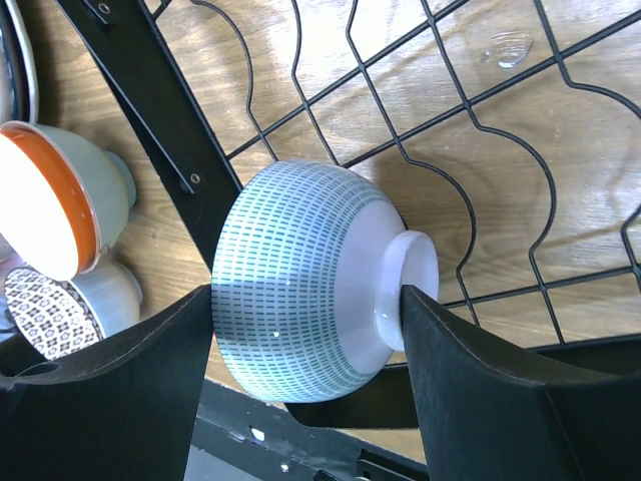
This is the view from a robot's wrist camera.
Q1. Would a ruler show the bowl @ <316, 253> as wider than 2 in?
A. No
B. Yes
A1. B

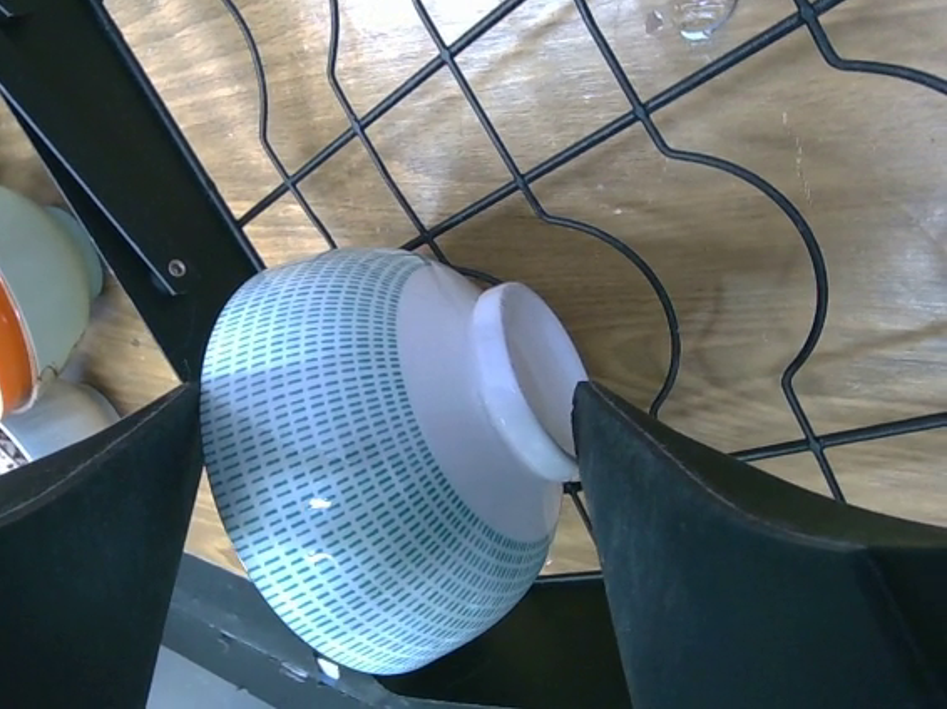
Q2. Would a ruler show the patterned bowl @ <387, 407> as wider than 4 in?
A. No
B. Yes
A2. A

